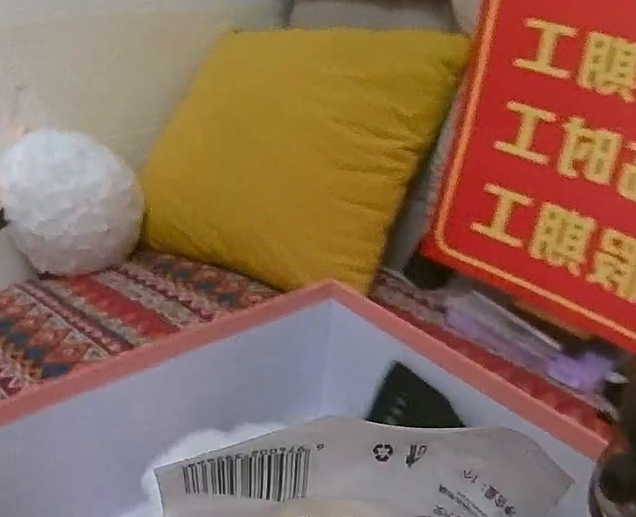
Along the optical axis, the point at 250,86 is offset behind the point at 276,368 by 347 millimeters.
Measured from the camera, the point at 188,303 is 685 millimeters away.
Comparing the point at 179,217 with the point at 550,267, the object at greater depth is the point at 179,217.
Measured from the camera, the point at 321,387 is 510 millimeters away.
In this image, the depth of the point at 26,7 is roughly 692 millimeters.
